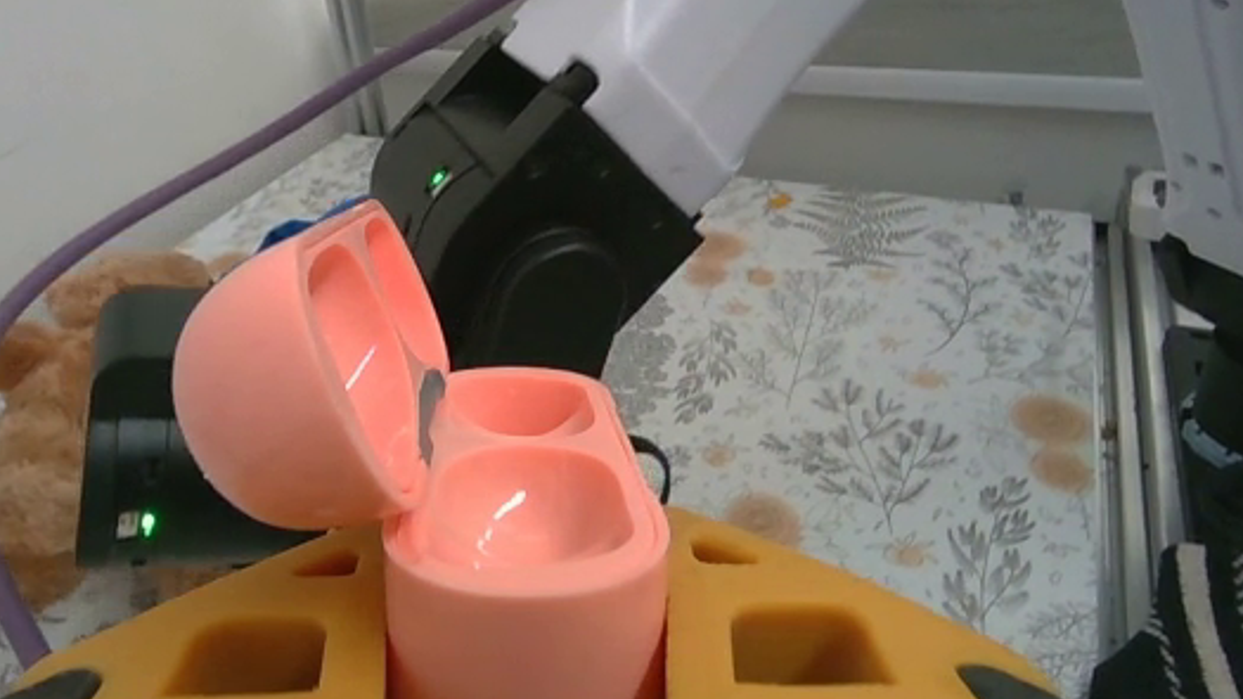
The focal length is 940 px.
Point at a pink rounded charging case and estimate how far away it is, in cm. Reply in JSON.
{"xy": [308, 349], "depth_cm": 6.5}
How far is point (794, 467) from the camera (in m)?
0.500
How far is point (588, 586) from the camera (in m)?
0.061
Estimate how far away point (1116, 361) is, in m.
0.550
